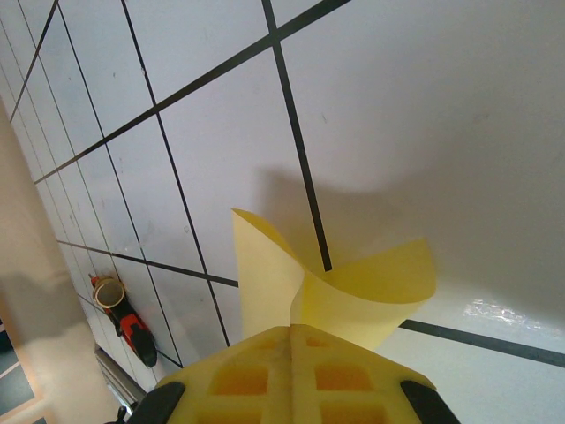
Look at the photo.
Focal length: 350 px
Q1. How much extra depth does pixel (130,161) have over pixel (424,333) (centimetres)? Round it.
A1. 13 cm.

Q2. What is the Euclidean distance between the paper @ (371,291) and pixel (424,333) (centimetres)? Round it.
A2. 2 cm.

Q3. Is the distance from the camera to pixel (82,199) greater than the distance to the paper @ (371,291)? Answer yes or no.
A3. Yes.

